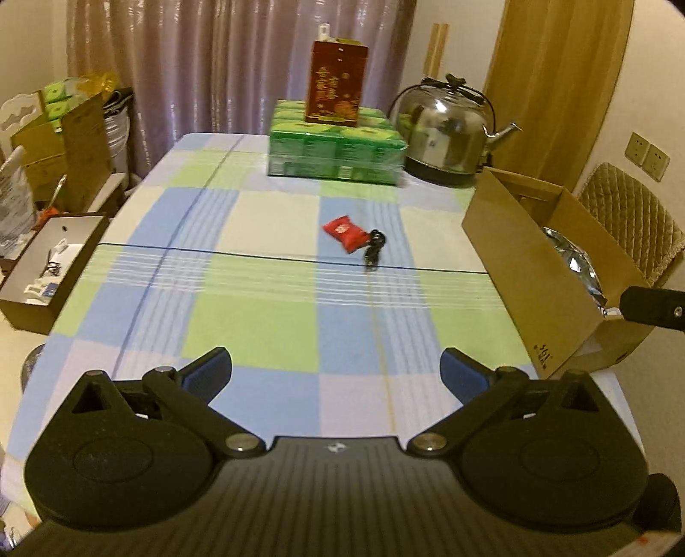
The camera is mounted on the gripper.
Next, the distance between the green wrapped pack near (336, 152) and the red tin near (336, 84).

It comes to 13.5 centimeters.

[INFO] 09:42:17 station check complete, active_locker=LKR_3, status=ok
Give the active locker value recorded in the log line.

LKR_3

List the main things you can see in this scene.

A checkered tablecloth, a metal kettle, green packs, a dark red box, a small red packet, a small black object, cardboard boxes and a curtain are in view.

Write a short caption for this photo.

Gripper facing a checkered dining table

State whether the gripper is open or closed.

The gripper is open.

